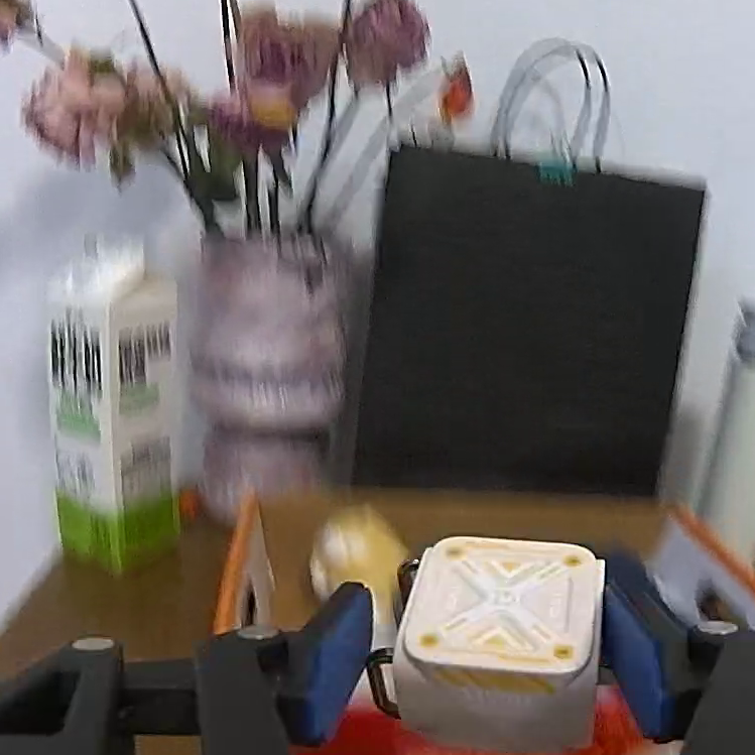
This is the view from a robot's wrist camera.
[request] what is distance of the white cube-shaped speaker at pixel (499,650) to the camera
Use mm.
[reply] ~134 mm.
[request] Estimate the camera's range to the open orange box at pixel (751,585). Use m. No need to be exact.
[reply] ~0.47 m.
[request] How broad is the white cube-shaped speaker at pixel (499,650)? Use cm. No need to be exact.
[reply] ~4 cm.
